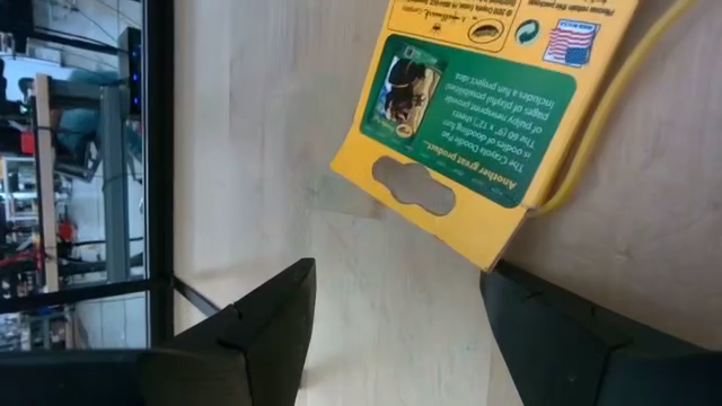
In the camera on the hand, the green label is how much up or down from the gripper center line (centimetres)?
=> 5 centimeters up
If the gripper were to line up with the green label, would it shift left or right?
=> Right
